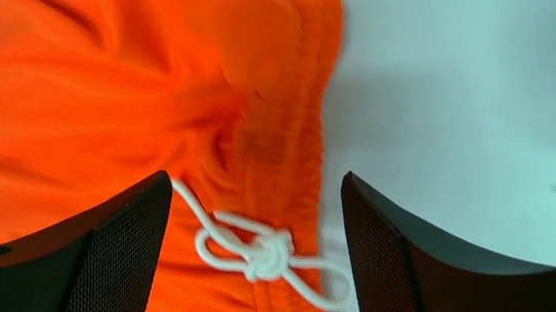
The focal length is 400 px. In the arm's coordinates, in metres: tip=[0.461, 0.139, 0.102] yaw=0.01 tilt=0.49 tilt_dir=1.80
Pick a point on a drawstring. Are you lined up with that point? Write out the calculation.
Drawstring: pixel (263, 253)
Spot straight below the gripper: (273, 119)
Gap right in the picture ≈ -0.005 m
Gap up in the picture ≈ -0.086 m
Picture right, in the arm's axes = (cos(yaw), sin(yaw)) = (cos(0.01), sin(0.01)) = (1.000, 0.010)
Picture up, in the arm's axes = (-sin(yaw), cos(yaw)) = (-0.010, 1.000)
Move = gap right × picture right + gap up × picture up = -0.005 × (1.000, 0.010) + (-0.086) × (-0.010, 1.000) = (-0.004, -0.086) m
Goal = tip + move = (0.461, 0.139) + (-0.004, -0.086) = (0.457, 0.053) m
Distance to move = √((-0.004)² + (-0.086)²) = 0.086 m
Lined up (within 0.02 m)? 0.086 ≥ 0.02, so no
